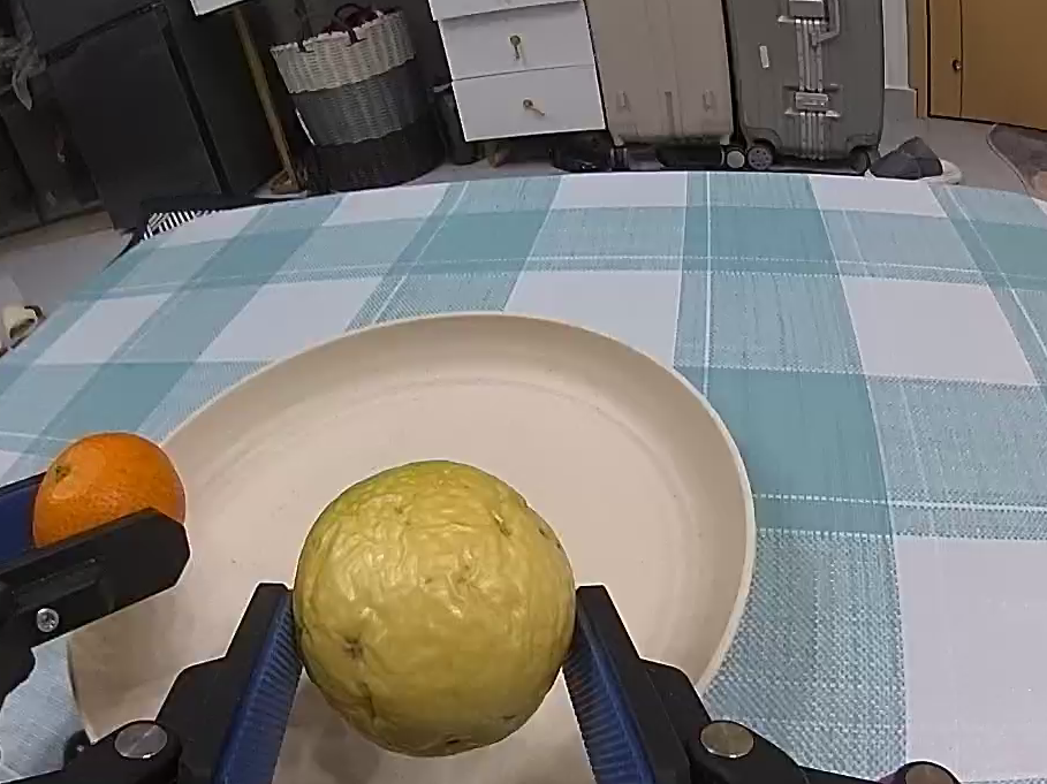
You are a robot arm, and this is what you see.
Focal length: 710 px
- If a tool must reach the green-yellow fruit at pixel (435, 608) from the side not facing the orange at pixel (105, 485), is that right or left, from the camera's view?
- right
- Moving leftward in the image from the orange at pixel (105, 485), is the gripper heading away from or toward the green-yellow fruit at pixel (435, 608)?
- away from
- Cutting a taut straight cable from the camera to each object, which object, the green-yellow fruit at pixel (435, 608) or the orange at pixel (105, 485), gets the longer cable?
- the orange
